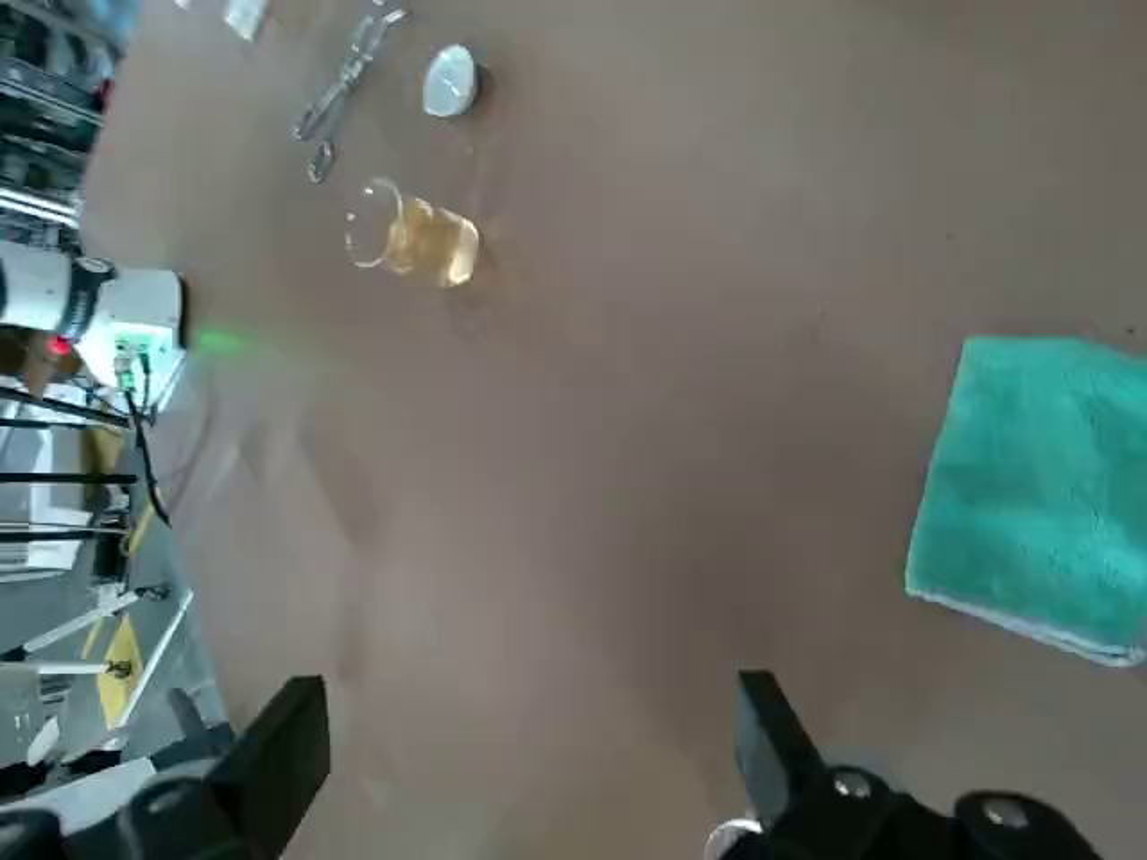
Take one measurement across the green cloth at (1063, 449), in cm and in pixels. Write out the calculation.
True size ≈ 14.9 cm
Edge pixels: (1018, 631), (1090, 344)
Apparent size = sqrt((1090 - 1018)^2 + (631 - 344)^2) = 296 px
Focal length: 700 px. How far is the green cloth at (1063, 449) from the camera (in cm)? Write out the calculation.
Distance from the camera = focal length * true size / apparent size = 700 * 14.9 / 296 = 35.2 cm
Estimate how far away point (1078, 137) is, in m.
0.365
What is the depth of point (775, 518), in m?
0.451
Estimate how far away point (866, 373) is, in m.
0.423
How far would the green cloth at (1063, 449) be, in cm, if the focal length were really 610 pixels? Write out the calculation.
Distance from the camera = focal length * true size / apparent size = 610 * 14.9 / 296 = 30.7 cm
